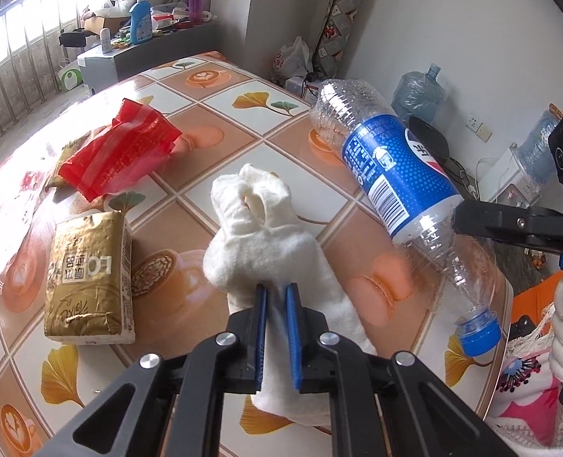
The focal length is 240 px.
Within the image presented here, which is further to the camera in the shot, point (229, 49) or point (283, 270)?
point (229, 49)

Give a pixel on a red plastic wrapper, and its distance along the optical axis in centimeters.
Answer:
(122, 150), 14.6 centimeters

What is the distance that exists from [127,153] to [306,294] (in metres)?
0.159

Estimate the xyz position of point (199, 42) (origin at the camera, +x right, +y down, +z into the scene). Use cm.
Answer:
(-35.5, -83.6, 81.0)

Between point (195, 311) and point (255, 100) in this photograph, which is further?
point (255, 100)

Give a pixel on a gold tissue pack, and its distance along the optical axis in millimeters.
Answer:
(88,277), 94 millimeters

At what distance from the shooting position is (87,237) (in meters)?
0.105

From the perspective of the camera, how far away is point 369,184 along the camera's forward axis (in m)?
0.156

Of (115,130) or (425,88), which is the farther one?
(425,88)

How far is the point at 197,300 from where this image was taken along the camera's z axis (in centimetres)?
13.2

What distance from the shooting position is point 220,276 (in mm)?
105

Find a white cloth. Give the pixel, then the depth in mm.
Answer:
(261, 225), 117 mm

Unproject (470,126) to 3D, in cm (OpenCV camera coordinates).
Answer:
(113.4, -61.3, 104.0)

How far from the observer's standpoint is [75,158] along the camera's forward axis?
0.130 meters

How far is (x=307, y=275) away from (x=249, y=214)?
0.043 m

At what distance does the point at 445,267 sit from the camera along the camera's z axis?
119mm

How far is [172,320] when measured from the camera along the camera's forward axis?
12.2 centimetres

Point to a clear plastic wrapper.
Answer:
[7,225]

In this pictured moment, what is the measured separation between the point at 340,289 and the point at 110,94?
0.368 meters

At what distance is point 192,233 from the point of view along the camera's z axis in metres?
0.154

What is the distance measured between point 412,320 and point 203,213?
0.166m

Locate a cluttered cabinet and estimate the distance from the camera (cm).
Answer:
(146, 43), 58.4 cm
